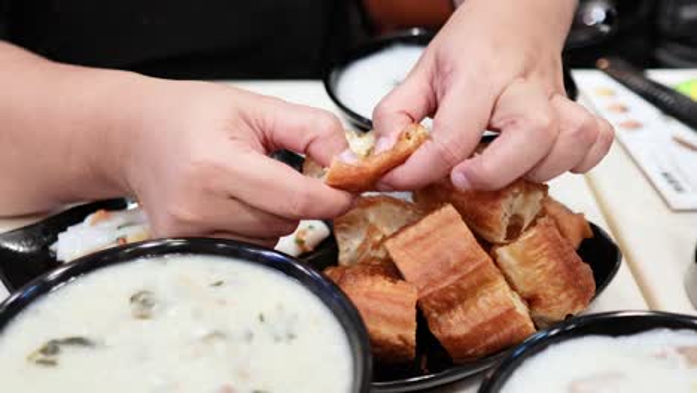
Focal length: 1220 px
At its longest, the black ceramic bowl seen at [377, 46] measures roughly 0.148 meters.
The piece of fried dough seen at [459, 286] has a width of 0.034 meters.
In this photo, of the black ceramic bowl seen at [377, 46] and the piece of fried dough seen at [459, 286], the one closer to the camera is the piece of fried dough.
